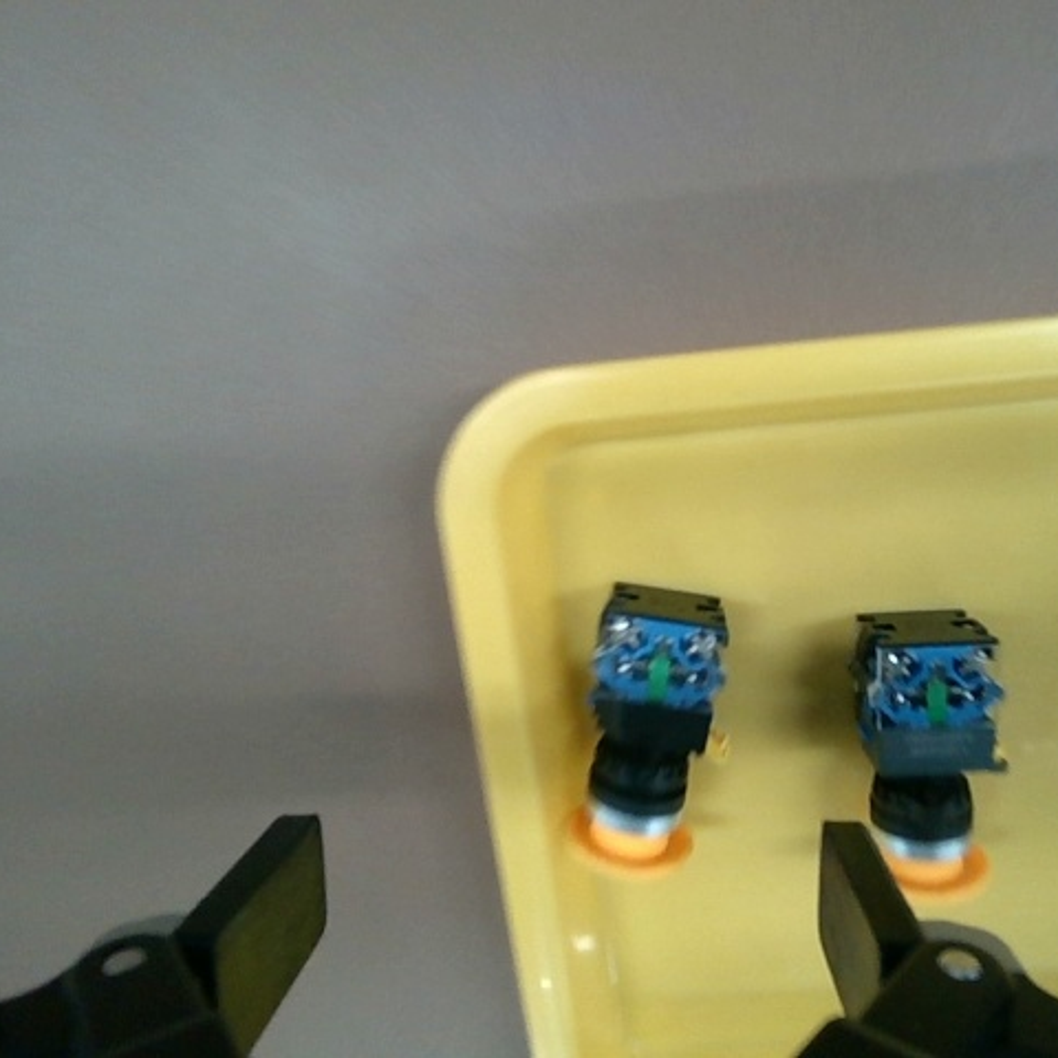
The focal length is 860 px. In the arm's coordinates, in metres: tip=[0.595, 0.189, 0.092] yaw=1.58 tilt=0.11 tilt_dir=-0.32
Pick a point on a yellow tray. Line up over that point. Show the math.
Yellow tray: at (505, 474)
Where the gripper would land: (605, 690)
Offset right in the image ≈ -0.024 m
Offset up in the image ≈ 0.061 m
Image right, in the arm's axes = (cos(yaw), sin(yaw)) = (cos(1.58), sin(1.58)) = (-0.009, 1.000)
Image up, in the arm's axes = (-sin(yaw), cos(yaw)) = (-1.000, -0.009)
Move = offset right × image right + offset up × image up = -0.024 × (-0.009, 1.000) + 0.061 × (-1.000, -0.009) = (-0.061, -0.025) m
Goal = tip + move = (0.595, 0.189) + (-0.061, -0.025) = (0.534, 0.164) m
Length of the move = √((-0.061)² + (-0.025)²) = 0.066 m
Already lined up (within 0.02 m)? 0.066 ≥ 0.02, so no
